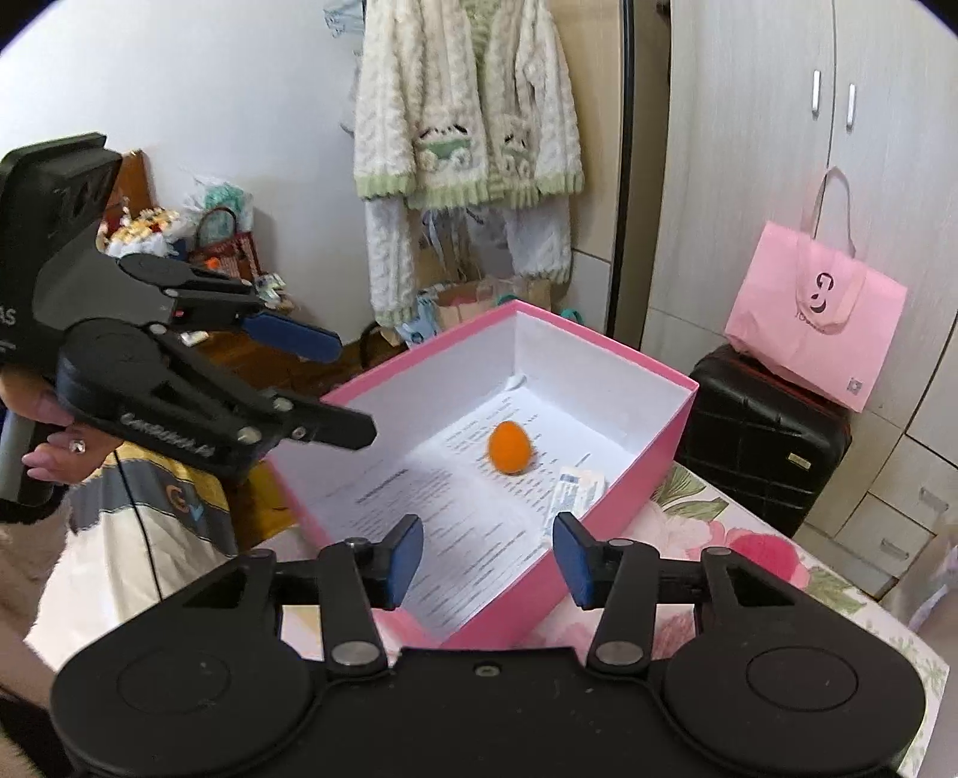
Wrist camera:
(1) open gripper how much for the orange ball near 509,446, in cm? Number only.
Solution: 4.3
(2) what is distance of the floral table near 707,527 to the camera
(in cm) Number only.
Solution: 36.0
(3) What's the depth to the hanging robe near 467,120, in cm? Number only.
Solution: 79.9
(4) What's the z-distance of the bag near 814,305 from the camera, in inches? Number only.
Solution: 24.7
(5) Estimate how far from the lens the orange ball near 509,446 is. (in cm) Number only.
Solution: 39.3
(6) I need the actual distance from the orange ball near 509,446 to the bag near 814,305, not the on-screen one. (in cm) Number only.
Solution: 66.7
